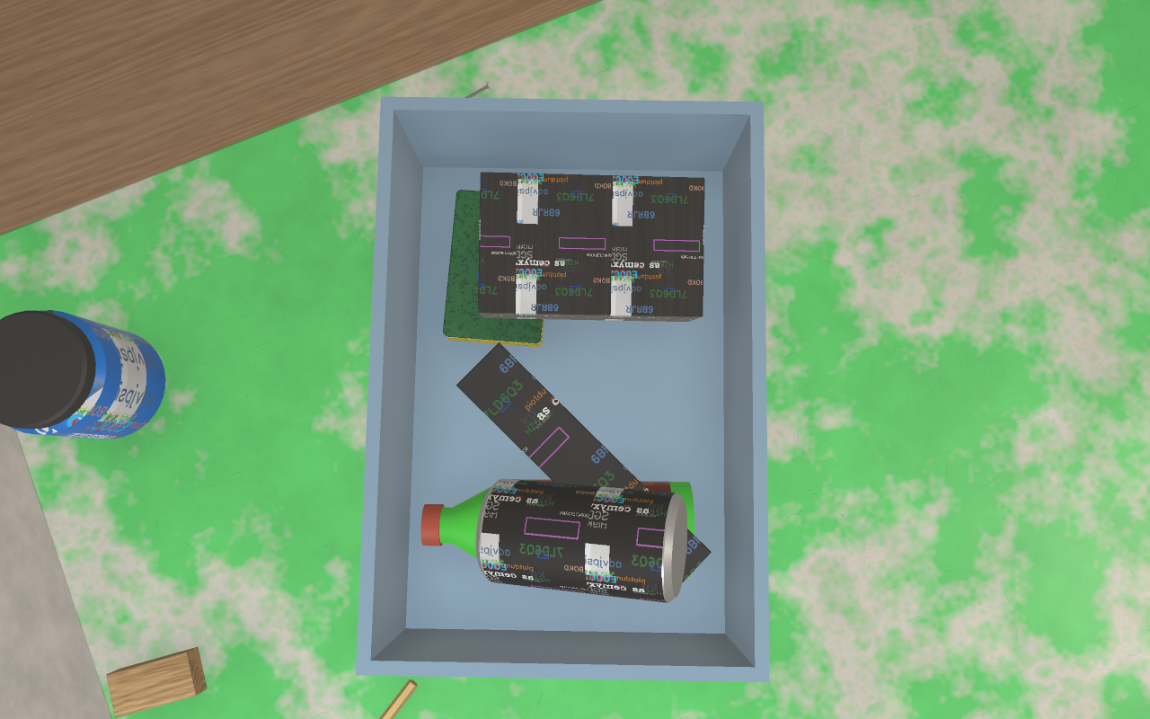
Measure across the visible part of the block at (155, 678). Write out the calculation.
Actual size: about 3.3 cm
Edges: (150, 659), (162, 704)
Size in pixels = sqrt((162 - 150)^2 + (704 - 659)^2) = 47 px
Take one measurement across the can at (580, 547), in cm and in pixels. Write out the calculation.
Actual size: about 6.4 cm
Edges: (576, 591), (587, 485)
Size in pixels = sqrt((587 - 576)^2 + (591 - 485)^2) = 107 px
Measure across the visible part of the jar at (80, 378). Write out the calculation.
Actual size: about 8.3 cm
Edges: (77, 437), (84, 318)
Size in pixels = sqrt((84 - 77)^2 + (437 - 318)^2) = 119 px
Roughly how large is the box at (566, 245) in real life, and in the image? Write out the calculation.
Actual size: about 15.6 cm
Edges: (478, 244), (702, 249)
Size in pixels = sqrt((702 - 478)^2 + (249 - 244)^2) = 224 px
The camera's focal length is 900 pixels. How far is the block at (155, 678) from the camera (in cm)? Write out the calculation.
Distance from the camera = focal length * actual size / size in pixels = 900 * 3.3 / 47 = 63.2 cm
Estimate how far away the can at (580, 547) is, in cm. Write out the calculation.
Distance from the camera = focal length * actual size / size in pixels = 900 * 6.4 / 107 = 53.8 cm
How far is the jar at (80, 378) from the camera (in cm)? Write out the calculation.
Distance from the camera = focal length * actual size / size in pixels = 900 * 8.3 / 119 = 62.8 cm
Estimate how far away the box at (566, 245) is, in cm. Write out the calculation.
Distance from the camera = focal length * actual size / size in pixels = 900 * 15.6 / 224 = 62.7 cm
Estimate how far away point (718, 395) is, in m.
0.705
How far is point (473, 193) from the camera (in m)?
0.698
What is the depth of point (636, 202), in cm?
63.2
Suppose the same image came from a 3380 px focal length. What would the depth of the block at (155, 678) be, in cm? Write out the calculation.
Distance from the camera = focal length * actual size / size in pixels = 3380 * 3.3 / 47 = 237.3 cm
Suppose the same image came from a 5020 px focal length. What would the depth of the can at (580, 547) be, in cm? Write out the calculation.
Distance from the camera = focal length * actual size / size in pixels = 5020 * 6.4 / 107 = 300.3 cm
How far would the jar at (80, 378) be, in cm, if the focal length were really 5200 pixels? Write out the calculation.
Distance from the camera = focal length * actual size / size in pixels = 5200 * 8.3 / 119 = 362.7 cm
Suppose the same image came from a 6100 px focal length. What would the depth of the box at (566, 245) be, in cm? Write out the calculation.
Distance from the camera = focal length * actual size / size in pixels = 6100 * 15.6 / 224 = 424.8 cm
